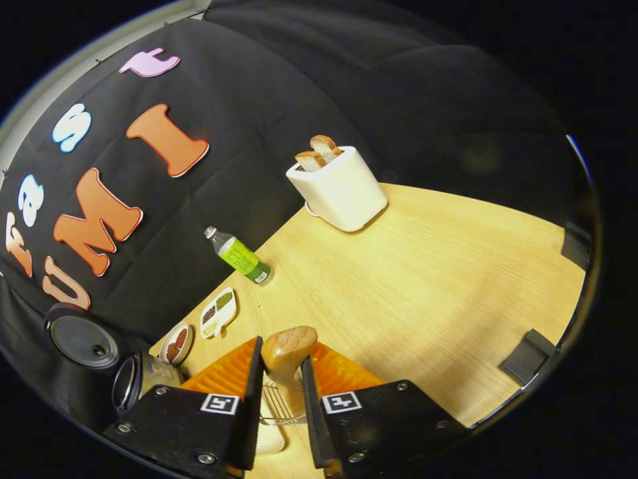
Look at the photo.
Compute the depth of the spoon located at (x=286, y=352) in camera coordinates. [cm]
roughly 10.5 centimeters
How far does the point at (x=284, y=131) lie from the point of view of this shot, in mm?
roughly 642 millimeters
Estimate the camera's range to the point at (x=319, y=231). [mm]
roughly 559 millimeters
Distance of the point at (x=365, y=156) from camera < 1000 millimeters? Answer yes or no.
yes
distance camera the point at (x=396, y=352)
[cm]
roughly 21.8 centimeters
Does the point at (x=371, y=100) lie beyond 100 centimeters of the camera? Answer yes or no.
no
